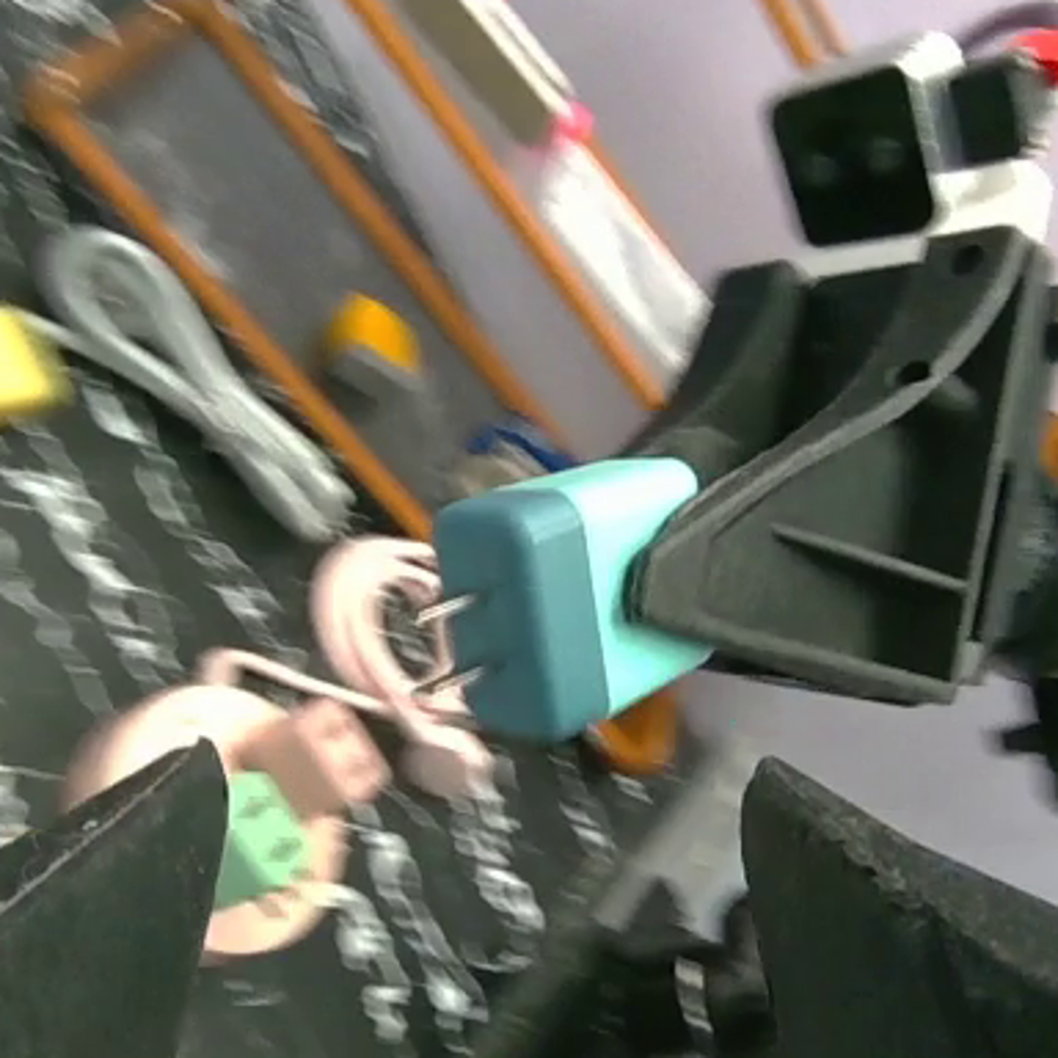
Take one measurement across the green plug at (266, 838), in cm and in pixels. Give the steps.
Actual span ≈ 4.0 cm
Edges: (260, 896), (273, 781)
Span in pixels = √((273 − 260)² + (896 − 781)²) = 116 px
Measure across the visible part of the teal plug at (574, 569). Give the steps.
Actual span ≈ 4.3 cm
Edges: (551, 474), (611, 714)
Span in pixels = √((611 − 551)² + (714 − 474)²) = 247 px
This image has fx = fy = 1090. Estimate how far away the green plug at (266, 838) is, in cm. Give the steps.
Distance from the camera = focal length × actual span / span in pixels = 1090 × 4.0 / 116 = 37.6 cm
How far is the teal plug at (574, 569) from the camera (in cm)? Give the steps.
Distance from the camera = focal length × actual span / span in pixels = 1090 × 4.3 / 247 = 19.0 cm
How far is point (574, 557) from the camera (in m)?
0.178
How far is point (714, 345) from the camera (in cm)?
26.1
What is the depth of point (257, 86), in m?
0.626
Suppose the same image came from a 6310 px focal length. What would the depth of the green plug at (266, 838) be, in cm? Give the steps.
Distance from the camera = focal length × actual span / span in pixels = 6310 × 4.0 / 116 = 217.6 cm
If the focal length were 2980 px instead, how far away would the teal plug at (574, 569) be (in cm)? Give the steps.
Distance from the camera = focal length × actual span / span in pixels = 2980 × 4.3 / 247 = 51.9 cm
